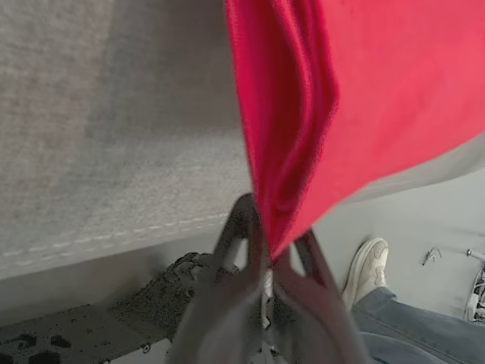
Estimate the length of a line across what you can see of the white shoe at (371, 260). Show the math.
True size ≈ 15.3 cm
Endpoints: (362, 297), (378, 237)
Apparent size = sqrt((378 - 362)^2 + (297 - 237)^2) = 62 px
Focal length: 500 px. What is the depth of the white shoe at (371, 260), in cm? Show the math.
Depth = focal length * true size / apparent size = 500 * 15.3 / 62 = 123.4 cm
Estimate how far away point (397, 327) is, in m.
1.01
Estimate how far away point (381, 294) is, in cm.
111.8
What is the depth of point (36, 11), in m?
0.09
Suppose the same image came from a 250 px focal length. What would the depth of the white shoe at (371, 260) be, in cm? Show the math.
Depth = focal length * true size / apparent size = 250 * 15.3 / 62 = 61.7 cm
